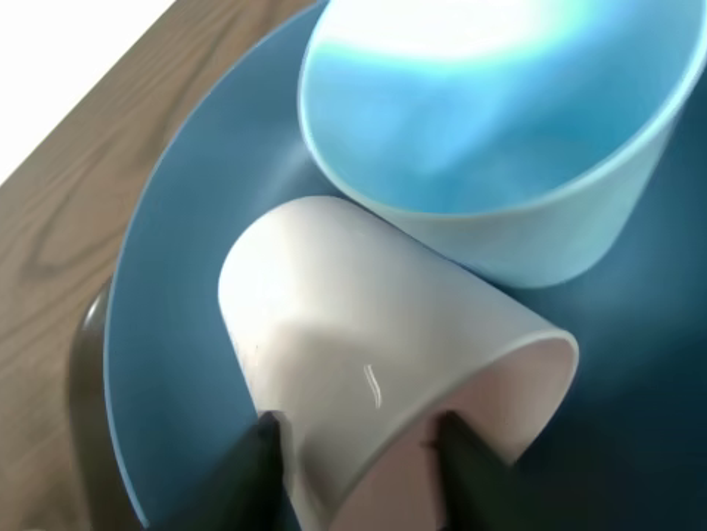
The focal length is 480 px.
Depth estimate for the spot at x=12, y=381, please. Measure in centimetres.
27 centimetres

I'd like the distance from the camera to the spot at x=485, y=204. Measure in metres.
0.16 metres

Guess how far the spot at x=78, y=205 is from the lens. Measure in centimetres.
30 centimetres

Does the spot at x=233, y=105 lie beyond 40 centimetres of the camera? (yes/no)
No

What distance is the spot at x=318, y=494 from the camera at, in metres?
0.09 metres

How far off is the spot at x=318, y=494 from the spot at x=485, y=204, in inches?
4 inches

